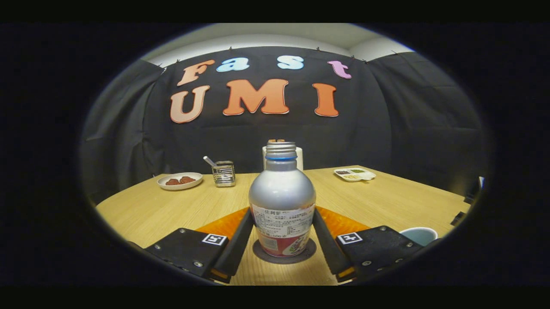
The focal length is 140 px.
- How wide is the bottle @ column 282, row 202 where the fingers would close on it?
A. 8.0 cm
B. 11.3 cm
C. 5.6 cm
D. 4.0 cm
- C
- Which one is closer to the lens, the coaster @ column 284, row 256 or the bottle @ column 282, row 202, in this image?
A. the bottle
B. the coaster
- A
